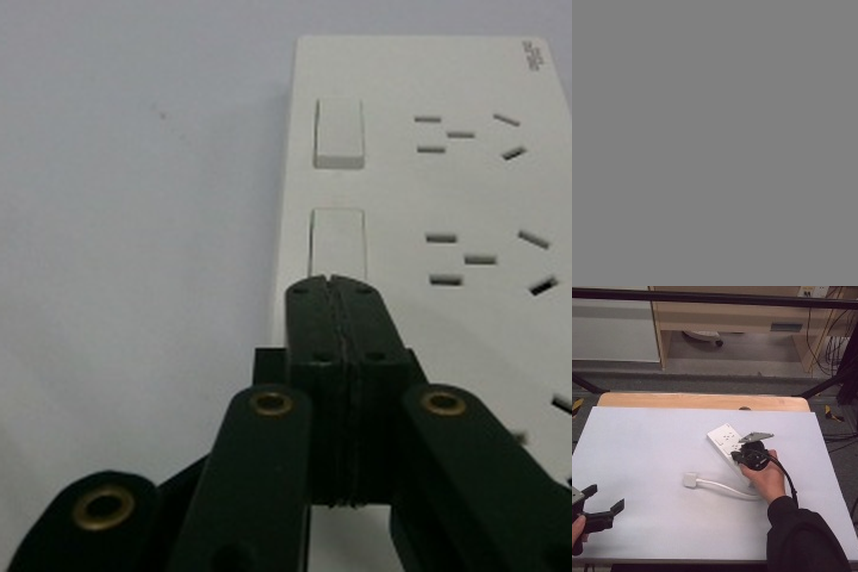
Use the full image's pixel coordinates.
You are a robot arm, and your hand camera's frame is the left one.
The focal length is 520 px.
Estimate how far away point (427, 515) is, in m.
0.065
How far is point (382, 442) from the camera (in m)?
0.078
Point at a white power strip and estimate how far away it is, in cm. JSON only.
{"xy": [447, 215], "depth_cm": 13.5}
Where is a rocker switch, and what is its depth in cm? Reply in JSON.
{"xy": [337, 244], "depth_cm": 13.2}
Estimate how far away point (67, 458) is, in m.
0.131
